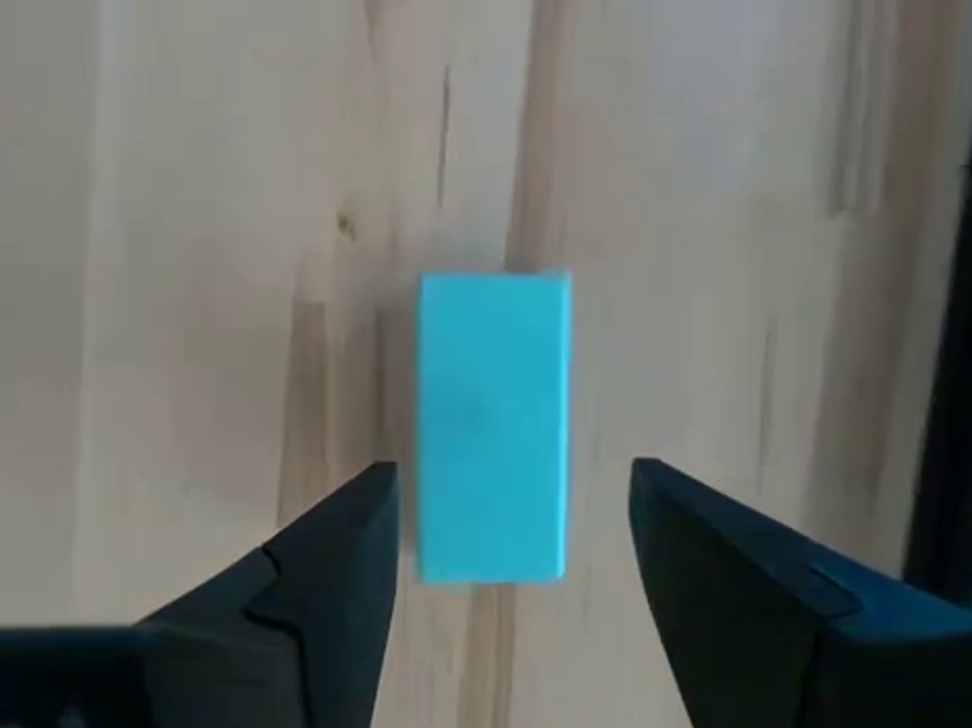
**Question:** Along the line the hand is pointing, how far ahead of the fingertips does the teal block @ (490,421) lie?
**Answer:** 24 mm.

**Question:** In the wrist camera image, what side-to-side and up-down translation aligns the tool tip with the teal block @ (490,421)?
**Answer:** 4 mm to the left, then 0 mm up.

